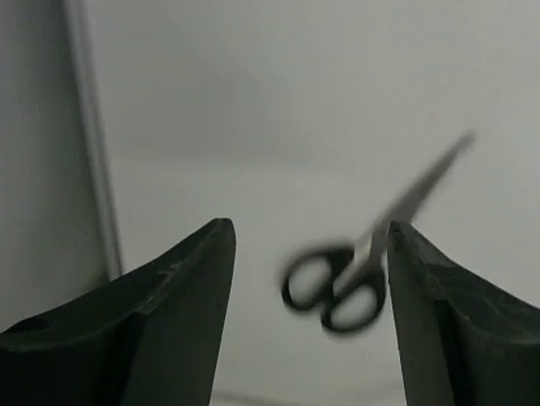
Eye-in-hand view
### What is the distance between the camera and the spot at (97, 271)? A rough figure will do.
0.50 metres

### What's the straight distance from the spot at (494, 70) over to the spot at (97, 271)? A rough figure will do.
0.40 metres

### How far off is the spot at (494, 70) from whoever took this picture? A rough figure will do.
0.24 metres

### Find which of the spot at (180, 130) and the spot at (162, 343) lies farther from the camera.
the spot at (180, 130)

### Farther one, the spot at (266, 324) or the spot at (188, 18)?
the spot at (266, 324)

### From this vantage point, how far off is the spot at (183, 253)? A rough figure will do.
0.12 metres

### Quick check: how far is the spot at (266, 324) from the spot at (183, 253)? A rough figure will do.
0.26 metres

